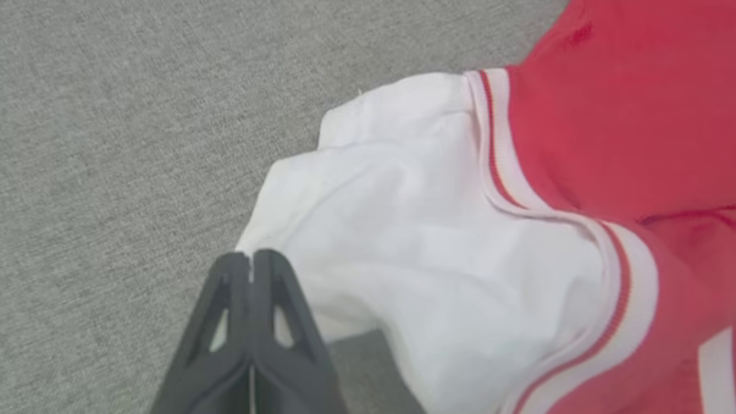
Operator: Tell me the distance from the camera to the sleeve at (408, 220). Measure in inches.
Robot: Its depth is about 6 inches.
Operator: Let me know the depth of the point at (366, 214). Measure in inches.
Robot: The point at (366, 214) sits about 6 inches away.
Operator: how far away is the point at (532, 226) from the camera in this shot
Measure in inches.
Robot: I'd say 6 inches.
